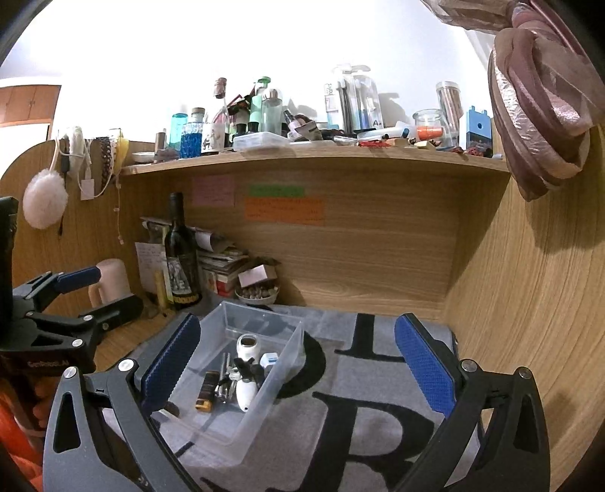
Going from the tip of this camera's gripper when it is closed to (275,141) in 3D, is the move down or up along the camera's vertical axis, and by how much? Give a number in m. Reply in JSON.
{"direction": "up", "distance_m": 0.187}

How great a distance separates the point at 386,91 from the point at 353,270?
0.438m

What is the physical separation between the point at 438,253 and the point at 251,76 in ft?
2.150

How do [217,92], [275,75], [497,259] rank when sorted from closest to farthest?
[497,259], [217,92], [275,75]

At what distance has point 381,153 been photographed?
264 millimetres

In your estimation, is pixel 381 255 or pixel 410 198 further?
pixel 381 255

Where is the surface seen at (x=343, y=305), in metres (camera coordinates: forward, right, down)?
(0.565, 0.117, 0.134)

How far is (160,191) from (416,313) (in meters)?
0.771

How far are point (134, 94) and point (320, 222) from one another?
3.110 feet

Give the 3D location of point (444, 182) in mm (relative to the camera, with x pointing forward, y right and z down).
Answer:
(418, 321, -151)

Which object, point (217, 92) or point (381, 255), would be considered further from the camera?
point (381, 255)

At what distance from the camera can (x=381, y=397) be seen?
0.285 meters

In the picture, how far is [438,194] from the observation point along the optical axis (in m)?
0.430

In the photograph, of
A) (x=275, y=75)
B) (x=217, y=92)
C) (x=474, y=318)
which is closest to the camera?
(x=474, y=318)

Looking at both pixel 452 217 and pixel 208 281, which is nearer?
pixel 452 217

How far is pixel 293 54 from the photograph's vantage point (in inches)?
17.67

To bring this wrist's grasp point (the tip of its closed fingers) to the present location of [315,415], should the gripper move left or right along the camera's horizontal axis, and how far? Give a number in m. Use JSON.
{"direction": "right", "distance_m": 0.025}

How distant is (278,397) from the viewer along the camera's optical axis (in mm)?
296

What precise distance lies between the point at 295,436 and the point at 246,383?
0.354 ft

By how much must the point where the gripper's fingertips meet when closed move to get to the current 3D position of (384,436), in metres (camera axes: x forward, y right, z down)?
(0.087, 0.113, 0.202)

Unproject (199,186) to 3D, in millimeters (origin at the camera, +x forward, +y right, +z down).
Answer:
(608, -277, -188)

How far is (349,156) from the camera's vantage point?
279 mm

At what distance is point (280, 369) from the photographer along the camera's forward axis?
0.972ft

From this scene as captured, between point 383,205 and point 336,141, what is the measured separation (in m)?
0.237

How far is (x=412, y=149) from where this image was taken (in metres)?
0.250

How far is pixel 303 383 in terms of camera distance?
1.072 ft

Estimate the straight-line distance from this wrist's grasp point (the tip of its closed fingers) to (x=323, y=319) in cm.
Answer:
39.3
